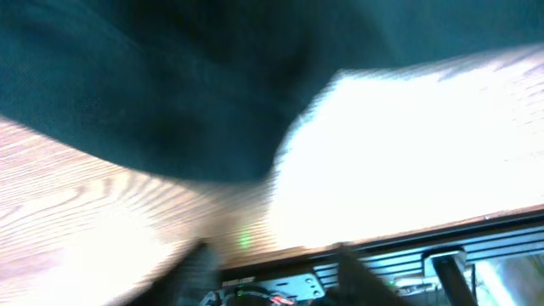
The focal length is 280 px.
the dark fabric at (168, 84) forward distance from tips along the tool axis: 13.1 cm
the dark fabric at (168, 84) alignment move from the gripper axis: left by 7.5 cm and up by 2.9 cm
